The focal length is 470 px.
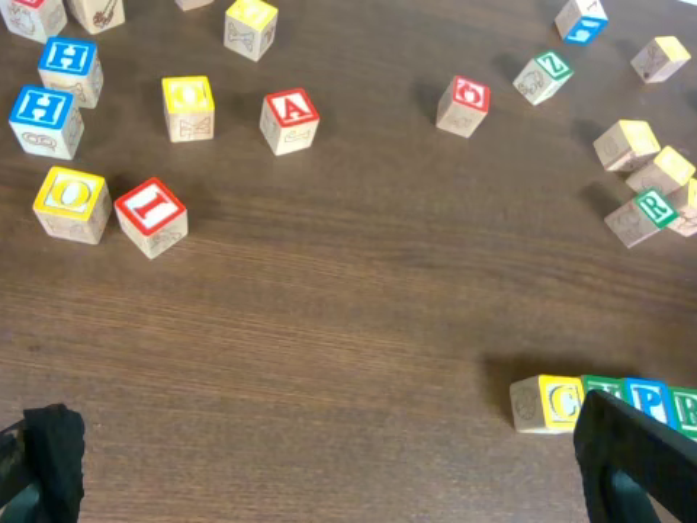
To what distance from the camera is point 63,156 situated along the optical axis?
0.943ft

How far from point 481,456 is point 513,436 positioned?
0.027 m

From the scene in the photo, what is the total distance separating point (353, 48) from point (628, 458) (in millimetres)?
399

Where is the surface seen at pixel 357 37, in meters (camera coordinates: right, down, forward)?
(0.008, -0.200, 0.420)

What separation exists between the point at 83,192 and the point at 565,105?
422 mm

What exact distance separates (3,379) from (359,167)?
10.29 inches

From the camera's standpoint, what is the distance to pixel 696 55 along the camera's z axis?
0.560 meters

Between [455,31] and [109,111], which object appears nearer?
[109,111]

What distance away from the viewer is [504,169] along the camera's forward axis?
399mm

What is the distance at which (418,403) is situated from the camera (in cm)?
29.1

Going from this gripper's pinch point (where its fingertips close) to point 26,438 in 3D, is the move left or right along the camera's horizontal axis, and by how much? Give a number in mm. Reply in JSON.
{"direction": "left", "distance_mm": 46}

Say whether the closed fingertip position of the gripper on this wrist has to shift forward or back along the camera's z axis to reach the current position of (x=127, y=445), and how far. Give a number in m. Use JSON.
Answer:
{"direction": "forward", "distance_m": 0.141}

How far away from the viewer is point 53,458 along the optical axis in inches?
3.14

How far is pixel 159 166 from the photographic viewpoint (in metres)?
0.309

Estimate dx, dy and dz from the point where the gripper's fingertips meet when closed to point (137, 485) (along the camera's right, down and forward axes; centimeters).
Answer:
(-9.9, 8.0, 13.5)

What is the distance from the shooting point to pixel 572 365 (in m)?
0.334

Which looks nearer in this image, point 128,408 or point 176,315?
point 128,408

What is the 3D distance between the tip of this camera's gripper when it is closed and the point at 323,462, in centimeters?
18.3

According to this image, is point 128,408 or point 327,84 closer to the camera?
point 128,408

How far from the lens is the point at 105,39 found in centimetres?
34.1

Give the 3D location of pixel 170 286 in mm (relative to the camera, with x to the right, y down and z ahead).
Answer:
(-107, 15, 277)

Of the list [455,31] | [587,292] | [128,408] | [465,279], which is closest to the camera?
[128,408]

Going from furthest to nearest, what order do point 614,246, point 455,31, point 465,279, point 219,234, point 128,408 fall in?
point 455,31, point 614,246, point 465,279, point 219,234, point 128,408

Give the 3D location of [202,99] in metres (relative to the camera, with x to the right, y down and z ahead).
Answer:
(-0.097, -0.108, 0.306)

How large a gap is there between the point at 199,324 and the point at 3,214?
13.5 centimetres

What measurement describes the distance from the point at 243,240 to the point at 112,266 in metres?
0.081

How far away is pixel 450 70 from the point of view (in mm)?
434
